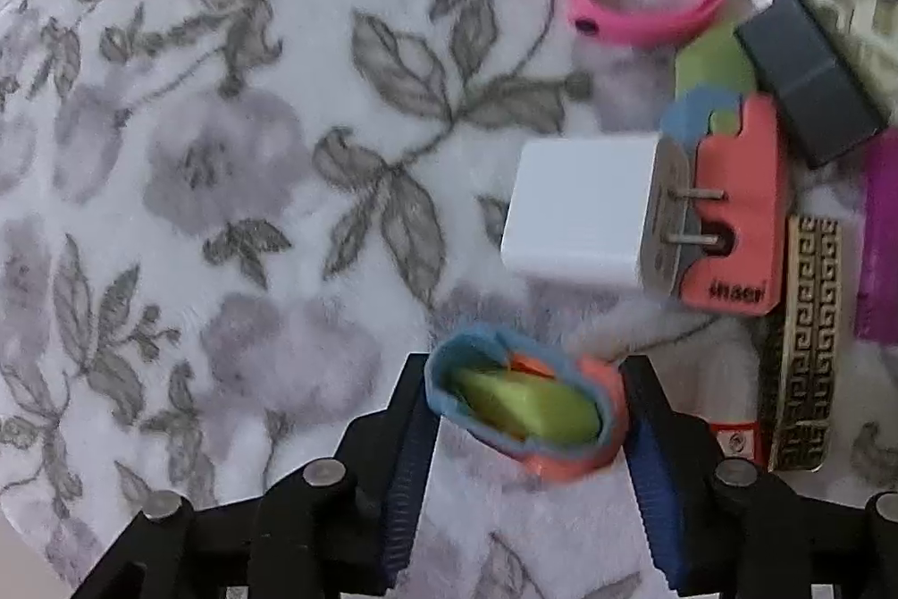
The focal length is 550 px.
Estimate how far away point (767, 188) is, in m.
0.15
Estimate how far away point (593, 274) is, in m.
0.14
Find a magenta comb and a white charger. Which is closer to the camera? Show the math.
Magenta comb: pixel (890, 154), depth ≈ 16.6 cm
White charger: pixel (597, 206), depth ≈ 13.8 cm
Comparison: 13.8 < 16.6
Answer: white charger
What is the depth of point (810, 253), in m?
0.15
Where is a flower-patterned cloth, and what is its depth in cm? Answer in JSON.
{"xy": [205, 97], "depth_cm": 18.6}
